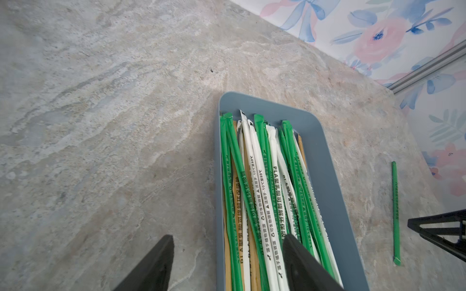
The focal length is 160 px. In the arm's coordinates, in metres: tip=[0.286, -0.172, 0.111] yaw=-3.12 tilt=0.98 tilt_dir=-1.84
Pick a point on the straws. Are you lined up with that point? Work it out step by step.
Straws: pixel (264, 191)
Spot straight below the gripper: (193, 236)
Gap right in the picture ≈ 0.078 m
Gap up in the picture ≈ 0.046 m
Picture right, in the arm's axes = (cos(yaw), sin(yaw)) = (cos(-3.12), sin(-3.12)) = (-1.000, -0.022)
Picture up, in the arm's axes = (-sin(yaw), cos(yaw)) = (0.022, -1.000)
Move = gap right * picture right + gap up * picture up = 0.078 * (-1.000, -0.022) + 0.046 * (0.022, -1.000) = (-0.077, -0.048) m
New position = tip + move = (0.286, -0.172) + (-0.077, -0.048) = (0.209, -0.220) m
Length of the move = sqrt((-0.077)^2 + (-0.048)^2) = 0.091 m
Lined up (within 0.02 m)? 0.091 >= 0.02, so no
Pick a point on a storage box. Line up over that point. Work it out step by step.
Storage box: pixel (325, 163)
Spot straight below the gripper: (193, 236)
Gap right in the picture ≈ 0.192 m
Gap up in the picture ≈ 0.095 m
Picture right, in the arm's axes = (cos(yaw), sin(yaw)) = (cos(-3.12), sin(-3.12)) = (-1.000, -0.022)
Picture up, in the arm's axes = (-sin(yaw), cos(yaw)) = (0.022, -1.000)
Move = gap right * picture right + gap up * picture up = 0.192 * (-1.000, -0.022) + 0.095 * (0.022, -1.000) = (-0.190, -0.099) m
New position = tip + move = (0.286, -0.172) + (-0.190, -0.099) = (0.096, -0.271) m
Length of the move = sqrt((-0.190)^2 + (-0.099)^2) = 0.214 m
Lined up before the move (within 0.02 m)? 0.214 >= 0.02, so no
